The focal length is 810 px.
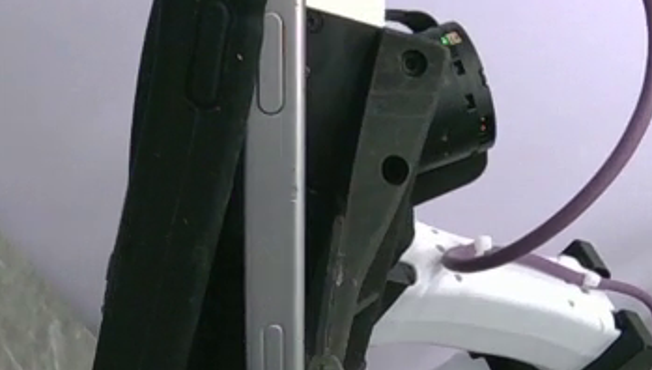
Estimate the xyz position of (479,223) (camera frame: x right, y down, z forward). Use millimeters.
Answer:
(157, 41, 832)

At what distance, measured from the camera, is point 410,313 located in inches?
16.12

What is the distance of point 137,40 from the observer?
741 mm

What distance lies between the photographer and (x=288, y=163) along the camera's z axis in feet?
0.37

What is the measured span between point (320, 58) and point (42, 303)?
59.3 centimetres

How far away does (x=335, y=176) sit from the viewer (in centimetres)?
22.2

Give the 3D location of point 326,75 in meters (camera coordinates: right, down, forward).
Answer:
(0.000, -0.031, 0.235)

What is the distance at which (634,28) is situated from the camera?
2.557 feet

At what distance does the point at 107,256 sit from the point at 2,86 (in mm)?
188

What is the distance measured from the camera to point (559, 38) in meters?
0.77

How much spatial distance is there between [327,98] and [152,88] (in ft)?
0.42

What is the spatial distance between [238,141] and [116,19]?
664mm

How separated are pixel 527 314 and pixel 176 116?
1.230 ft

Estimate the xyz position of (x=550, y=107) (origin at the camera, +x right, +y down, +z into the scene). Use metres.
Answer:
(0.218, -0.074, 0.798)

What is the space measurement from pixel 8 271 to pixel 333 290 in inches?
24.11

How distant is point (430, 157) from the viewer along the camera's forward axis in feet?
1.10

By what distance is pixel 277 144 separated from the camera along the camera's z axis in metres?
0.11

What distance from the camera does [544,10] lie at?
0.76 meters
